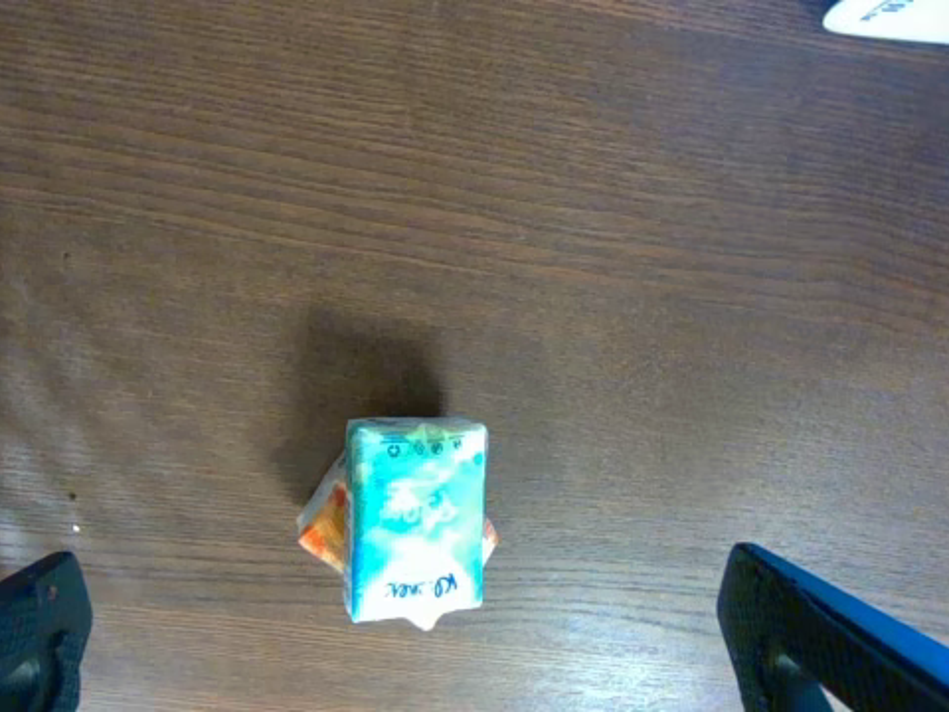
how much further does the gripper need to advance to be level with the teal packet @ x=412, y=519
Answer: Approx. 0.118 m
how much left or right till im lined up with the teal packet @ x=412, y=519
Answer: Right 0.002 m
